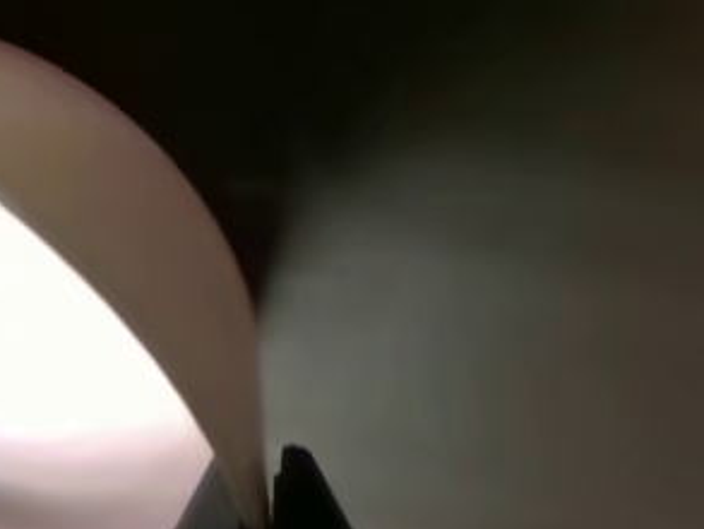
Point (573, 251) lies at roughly 0.13 m from the camera.
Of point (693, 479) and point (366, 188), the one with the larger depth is point (693, 479).
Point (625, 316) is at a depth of 0.14 m.
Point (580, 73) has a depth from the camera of 0.12 m.
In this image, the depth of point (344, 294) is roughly 0.13 m.
